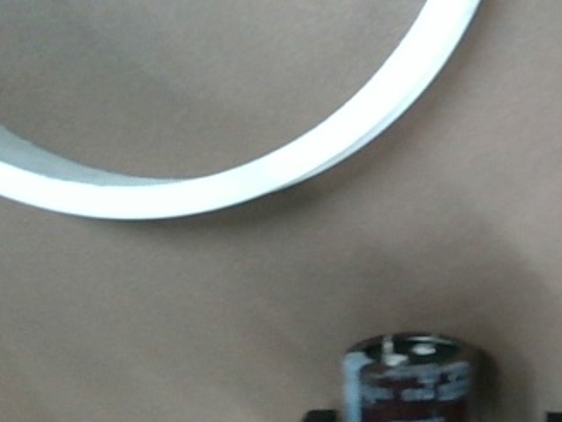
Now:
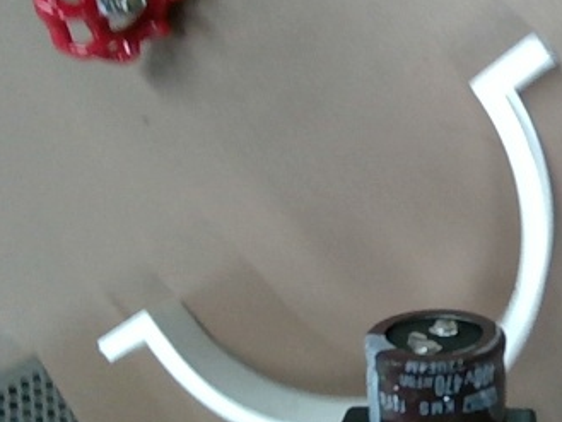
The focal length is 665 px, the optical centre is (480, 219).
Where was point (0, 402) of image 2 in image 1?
out of view
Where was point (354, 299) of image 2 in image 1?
[199, 3]
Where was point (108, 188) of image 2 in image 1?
out of view
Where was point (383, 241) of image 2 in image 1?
out of view
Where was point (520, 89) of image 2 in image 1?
out of view
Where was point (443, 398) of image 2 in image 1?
moved
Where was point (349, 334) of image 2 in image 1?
[191, 63]
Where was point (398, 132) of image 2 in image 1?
out of view
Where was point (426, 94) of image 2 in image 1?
out of view
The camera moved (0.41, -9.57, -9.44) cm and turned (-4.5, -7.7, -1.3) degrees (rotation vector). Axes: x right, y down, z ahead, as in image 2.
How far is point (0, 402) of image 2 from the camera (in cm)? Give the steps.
Same point in image 1: out of view, so can't triangulate
Estimated depth: about 26.4 cm
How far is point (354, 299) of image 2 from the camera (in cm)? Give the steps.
Same point in image 1: (199, 3)
Lens distortion: small
Corrected for the turn = (199, 3) rotated by (4.5, 7.7, 1.3) degrees = (298, -50)
Parallax in y = -50 - 299 = -349 px
Pixels from centre = -50 - 219 = -269 px
Depth = (focal length * move down - pixels from centre * move ahead) / parallax = (665 * (-9.57) - (-269) * (-9.44)) / (-349) = (-6364.05 - 2539.36) / (-349) = -8903.41 / (-349) = 25.5 cm
